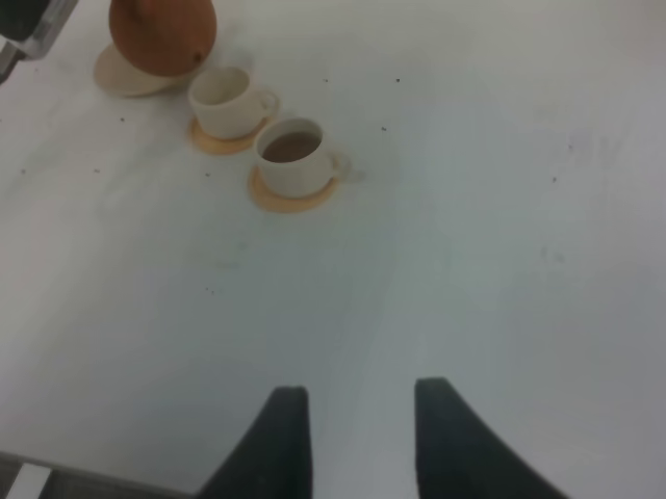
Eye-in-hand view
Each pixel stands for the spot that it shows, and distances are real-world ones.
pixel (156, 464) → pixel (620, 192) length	15.0 in
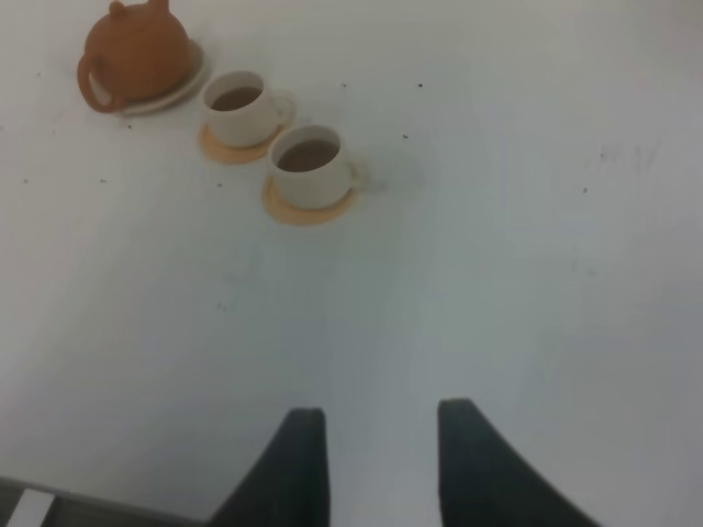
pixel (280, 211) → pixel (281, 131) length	3.6 in
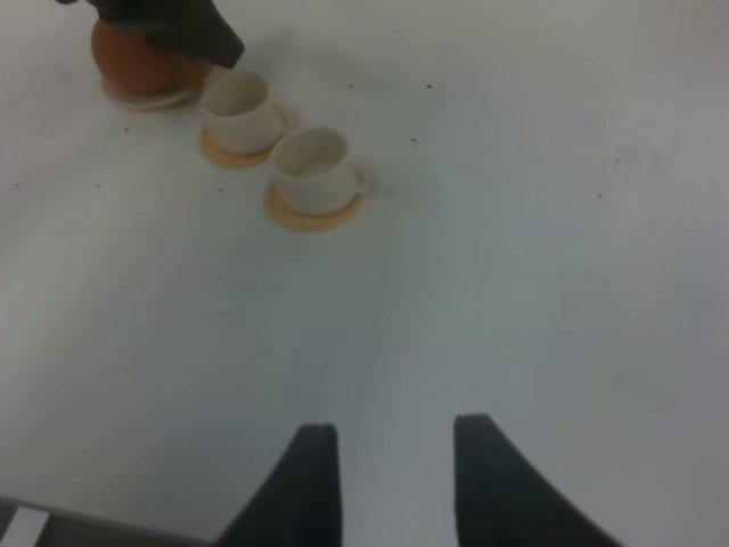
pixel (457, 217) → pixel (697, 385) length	7.0 in
